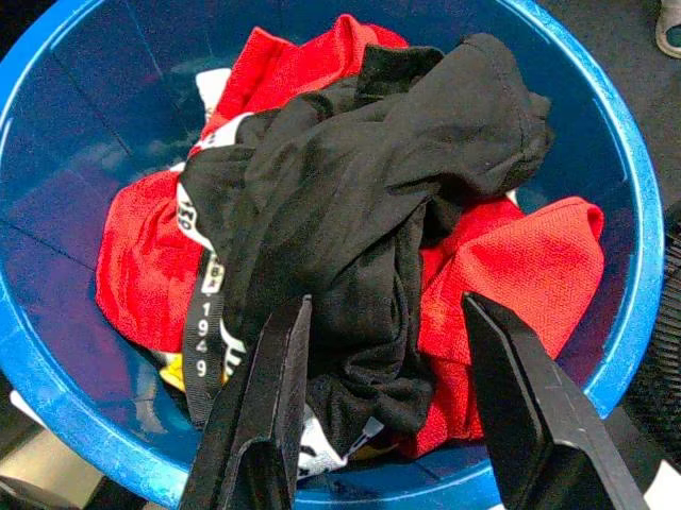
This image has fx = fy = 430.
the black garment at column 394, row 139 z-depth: 16 cm
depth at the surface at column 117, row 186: 26 cm
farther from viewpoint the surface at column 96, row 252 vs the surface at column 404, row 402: The surface at column 96, row 252
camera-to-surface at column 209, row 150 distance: 21 cm
